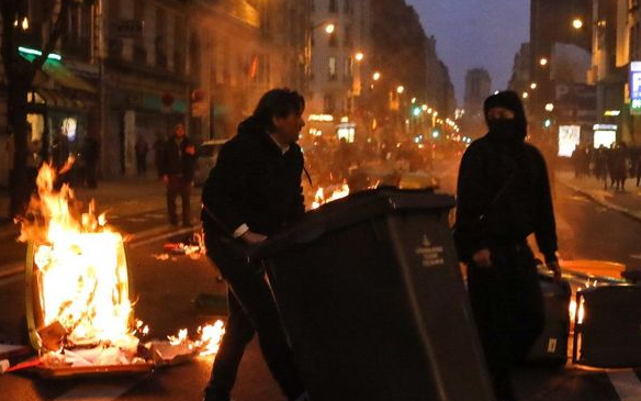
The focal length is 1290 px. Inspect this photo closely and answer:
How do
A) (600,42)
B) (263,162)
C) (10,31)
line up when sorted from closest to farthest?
(263,162), (10,31), (600,42)

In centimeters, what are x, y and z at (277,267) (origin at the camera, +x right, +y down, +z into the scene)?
(-20, 31, 602)

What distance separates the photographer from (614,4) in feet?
235

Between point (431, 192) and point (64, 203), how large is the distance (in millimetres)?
3916

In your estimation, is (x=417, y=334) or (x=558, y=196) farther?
(x=558, y=196)

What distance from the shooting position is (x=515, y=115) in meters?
7.15

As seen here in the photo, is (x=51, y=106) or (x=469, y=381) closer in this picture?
(x=469, y=381)

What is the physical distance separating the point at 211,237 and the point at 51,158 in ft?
99.1

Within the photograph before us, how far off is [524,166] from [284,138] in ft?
4.38

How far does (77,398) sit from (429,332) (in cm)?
287

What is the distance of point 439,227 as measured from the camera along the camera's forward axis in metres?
6.05

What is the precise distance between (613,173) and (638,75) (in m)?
11.3

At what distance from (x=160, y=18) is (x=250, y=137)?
48865 millimetres

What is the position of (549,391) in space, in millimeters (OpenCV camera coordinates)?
(1453, 1213, 8089)

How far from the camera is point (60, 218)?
911 centimetres

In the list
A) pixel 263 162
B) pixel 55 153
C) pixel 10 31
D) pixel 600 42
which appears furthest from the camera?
pixel 600 42

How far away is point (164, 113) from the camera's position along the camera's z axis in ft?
185

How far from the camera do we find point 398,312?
18.8 feet

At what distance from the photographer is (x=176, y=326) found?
10918 millimetres

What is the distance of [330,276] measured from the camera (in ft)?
19.2

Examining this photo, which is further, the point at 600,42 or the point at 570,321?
the point at 600,42

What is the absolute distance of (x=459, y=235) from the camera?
7.10m

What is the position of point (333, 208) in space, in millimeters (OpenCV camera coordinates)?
(58, 35, 5896)
